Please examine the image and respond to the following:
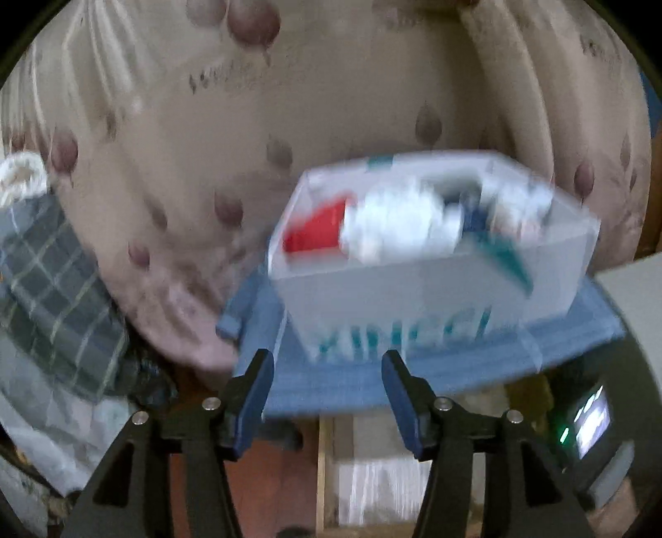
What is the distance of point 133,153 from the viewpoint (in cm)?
34.8

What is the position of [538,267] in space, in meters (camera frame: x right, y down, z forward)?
(0.159, -0.013, 0.143)

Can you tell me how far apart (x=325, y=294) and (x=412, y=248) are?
68mm

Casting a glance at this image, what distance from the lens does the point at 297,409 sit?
0.631 ft

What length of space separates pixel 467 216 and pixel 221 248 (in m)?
0.470

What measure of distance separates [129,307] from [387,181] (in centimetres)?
66.3

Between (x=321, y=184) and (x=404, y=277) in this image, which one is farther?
(x=321, y=184)

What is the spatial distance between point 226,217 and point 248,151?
0.142m

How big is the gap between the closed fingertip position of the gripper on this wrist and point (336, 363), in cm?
10.0

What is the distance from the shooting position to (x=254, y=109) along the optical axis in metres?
0.368

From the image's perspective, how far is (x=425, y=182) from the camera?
0.321 m

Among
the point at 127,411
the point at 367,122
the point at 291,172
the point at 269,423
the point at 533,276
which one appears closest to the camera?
the point at 533,276

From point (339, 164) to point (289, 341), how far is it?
0.358m

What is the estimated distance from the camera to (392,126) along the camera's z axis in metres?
0.384

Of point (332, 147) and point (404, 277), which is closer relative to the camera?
point (404, 277)

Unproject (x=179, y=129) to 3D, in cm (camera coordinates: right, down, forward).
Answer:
(-28.0, -29.5, 35.8)

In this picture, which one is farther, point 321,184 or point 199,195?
point 199,195

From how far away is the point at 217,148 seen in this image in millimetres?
405

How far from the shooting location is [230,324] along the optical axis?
1.659 feet

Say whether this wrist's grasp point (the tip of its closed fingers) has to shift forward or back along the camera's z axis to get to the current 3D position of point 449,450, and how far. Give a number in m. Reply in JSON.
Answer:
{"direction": "back", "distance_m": 0.077}

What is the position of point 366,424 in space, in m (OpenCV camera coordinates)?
(0.064, 0.228, 0.369)

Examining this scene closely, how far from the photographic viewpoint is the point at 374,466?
0.312m

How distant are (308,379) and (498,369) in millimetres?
167

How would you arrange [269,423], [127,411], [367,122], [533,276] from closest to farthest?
[533,276], [269,423], [367,122], [127,411]

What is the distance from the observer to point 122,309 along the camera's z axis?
0.520 meters

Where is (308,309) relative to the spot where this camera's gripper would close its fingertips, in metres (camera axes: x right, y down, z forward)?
(-0.013, -0.017, 0.054)

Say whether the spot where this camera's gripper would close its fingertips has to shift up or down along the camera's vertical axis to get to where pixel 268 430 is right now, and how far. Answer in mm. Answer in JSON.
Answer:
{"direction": "down", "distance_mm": 168}
